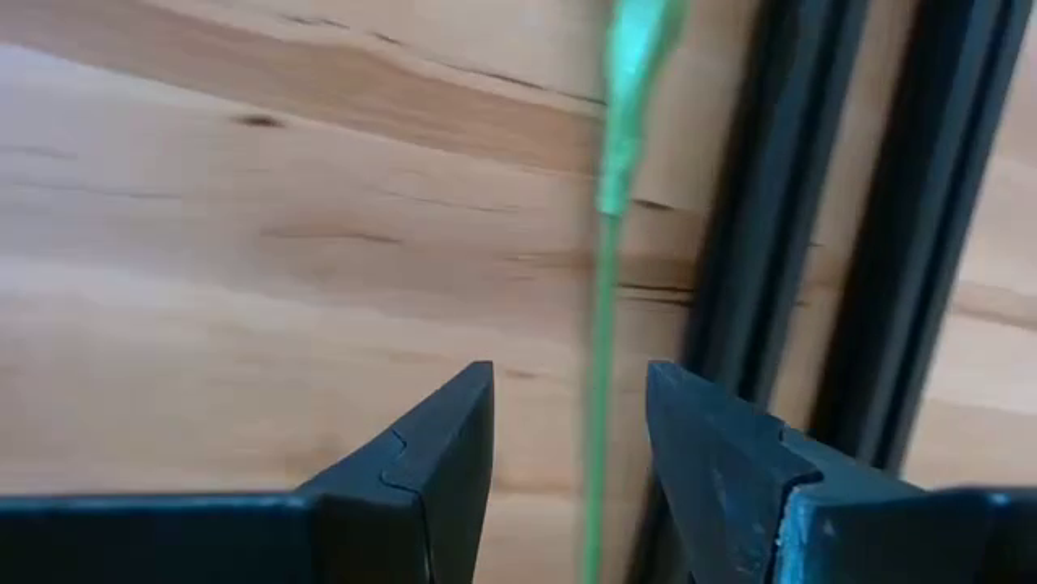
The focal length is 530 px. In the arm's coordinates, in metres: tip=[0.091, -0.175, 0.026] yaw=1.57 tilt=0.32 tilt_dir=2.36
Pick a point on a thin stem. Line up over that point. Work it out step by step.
Thin stem: pixel (605, 309)
Where the gripper would land: (538, 344)
Gap right in the picture ≈ 0.019 m
Gap up in the picture ≈ 0.009 m
Picture right, in the arm's axes = (cos(yaw), sin(yaw)) = (cos(1.57), sin(1.57)) = (0.001, 1.000)
Picture up, in the arm's axes = (-sin(yaw), cos(yaw)) = (-1.000, 0.001)
Move = gap right × picture right + gap up × picture up = 0.019 × (0.001, 1.000) + 0.009 × (-1.000, 0.001) = (-0.009, 0.019) m
Target = tip + move = (0.091, -0.175) + (-0.009, 0.019) = (0.082, -0.156) m
Distance to move = √((-0.009)² + 0.019²) = 0.021 m
Lined up before moving (within 0.02 m)? 0.021 ≥ 0.02, so no
